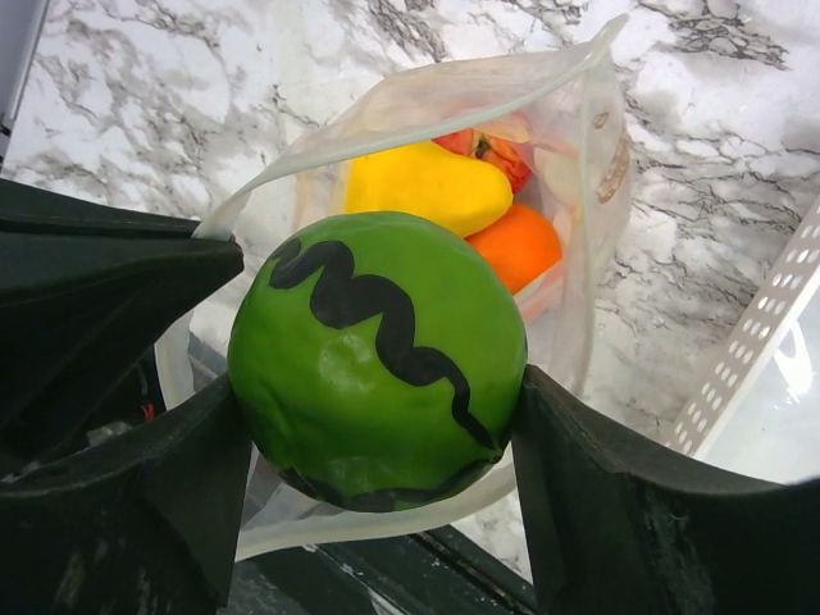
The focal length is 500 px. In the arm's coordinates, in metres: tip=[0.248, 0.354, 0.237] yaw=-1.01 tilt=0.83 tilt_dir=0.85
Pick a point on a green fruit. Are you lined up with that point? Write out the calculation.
Green fruit: pixel (377, 351)
Where the gripper would land if lowered vertically: (394, 376)
Gap right in the image ≈ 0.010 m, after correcting for the viewing angle (in raw pixels, the point is left of the landing spot)
Gap up in the image ≈ 0.015 m
Image right, in the arm's axes = (cos(yaw), sin(yaw)) = (cos(-1.01), sin(-1.01)) = (0.532, -0.847)
Image up, in the arm's axes = (-sin(yaw), cos(yaw)) = (0.847, 0.532)
Move = gap right × image right + gap up × image up = 0.010 × (0.532, -0.847) + 0.015 × (0.847, 0.532) = (0.018, 0.000) m
New position = tip + move = (0.248, 0.354) + (0.018, 0.000) = (0.266, 0.354) m
Length of the move = √(0.018² + 0.000²) = 0.018 m
Lined up (within 0.02 m)? 0.018 < 0.02, so yes
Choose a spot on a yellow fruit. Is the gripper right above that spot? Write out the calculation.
Yellow fruit: pixel (423, 180)
Where the gripper would land if lowered vertically: (394, 376)
Gap right in the image ≈ -0.022 m, after correcting for the viewing angle (in raw pixels, the point is right of the landing spot)
Gap up in the image ≈ 0.076 m
Image right, in the arm's axes = (cos(yaw), sin(yaw)) = (cos(-1.01), sin(-1.01)) = (0.532, -0.847)
Image up, in the arm's axes = (-sin(yaw), cos(yaw)) = (0.847, 0.532)
Move = gap right × image right + gap up × image up = -0.022 × (0.532, -0.847) + 0.076 × (0.847, 0.532) = (0.053, 0.059) m
New position = tip + move = (0.248, 0.354) + (0.053, 0.059) = (0.301, 0.413) m
Length of the move = √(0.053² + 0.059²) = 0.079 m
Lined up (within 0.02 m)? 0.079 ≥ 0.02, so no
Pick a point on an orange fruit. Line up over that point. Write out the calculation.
Orange fruit: pixel (519, 244)
Where the gripper would land if lowered vertically: (394, 376)
Gap right in the image ≈ 0.022 m
Gap up in the image ≈ 0.044 m
Image right, in the arm's axes = (cos(yaw), sin(yaw)) = (cos(-1.01), sin(-1.01)) = (0.532, -0.847)
Image up, in the arm's axes = (-sin(yaw), cos(yaw)) = (0.847, 0.532)
Move = gap right × image right + gap up × image up = 0.022 × (0.532, -0.847) + 0.044 × (0.847, 0.532) = (0.049, 0.005) m
New position = tip + move = (0.248, 0.354) + (0.049, 0.005) = (0.297, 0.359) m
Length of the move = √(0.049² + 0.005²) = 0.049 m
Lined up to begin with (within 0.02 m)? 0.049 ≥ 0.02, so no
